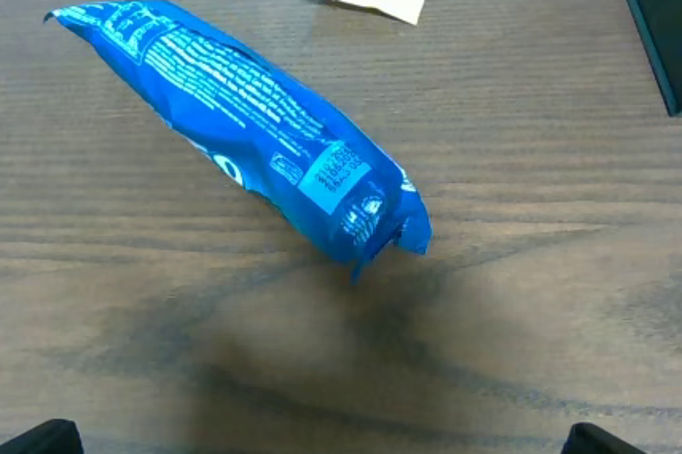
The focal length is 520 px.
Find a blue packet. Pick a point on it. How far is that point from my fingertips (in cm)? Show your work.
Where the fingertips would meet: at (310, 449), depth ~ 9.5 cm
Blue packet: at (268, 129), depth ~ 19.1 cm
Ahead = object depth - fingertip depth = 19.1 - 9.5 = 9.6 cm
Right of the fingertips ~ -1.7 cm
Down from the fingertips ~ -8.4 cm
Straight-line distance = sqrt(ahead**2 + right**2 + down**2) = sqrt(9.6**2 + (-1.7)**2 + (-8.4)**2) = 12.9 cm
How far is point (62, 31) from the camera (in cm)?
26.6
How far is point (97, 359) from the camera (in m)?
0.20
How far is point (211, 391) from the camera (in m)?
0.20
